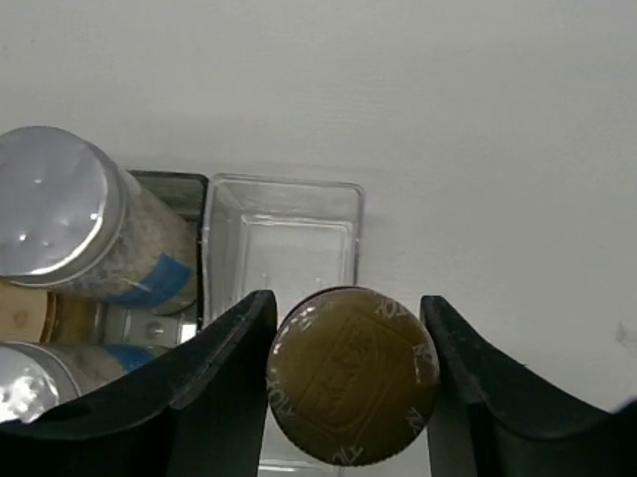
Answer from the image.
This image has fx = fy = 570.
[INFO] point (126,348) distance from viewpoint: 30.4 centimetres.
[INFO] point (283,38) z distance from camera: 38.8 centimetres.
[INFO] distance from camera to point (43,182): 21.3 centimetres.
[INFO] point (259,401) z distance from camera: 13.0 centimetres.
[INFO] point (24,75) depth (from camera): 39.6 centimetres.
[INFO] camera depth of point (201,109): 38.1 centimetres.
